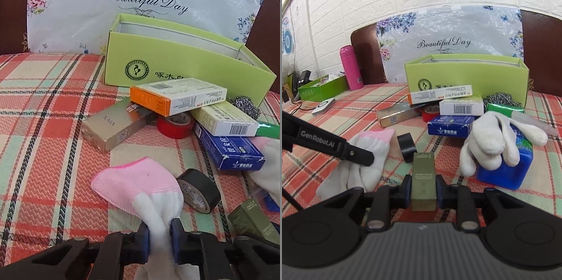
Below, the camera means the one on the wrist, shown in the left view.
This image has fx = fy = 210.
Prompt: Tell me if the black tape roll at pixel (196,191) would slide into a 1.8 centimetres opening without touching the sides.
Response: no

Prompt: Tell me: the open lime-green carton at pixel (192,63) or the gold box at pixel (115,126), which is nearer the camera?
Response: the gold box

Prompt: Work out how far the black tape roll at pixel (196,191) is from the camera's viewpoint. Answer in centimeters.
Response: ~19.1 centimetres

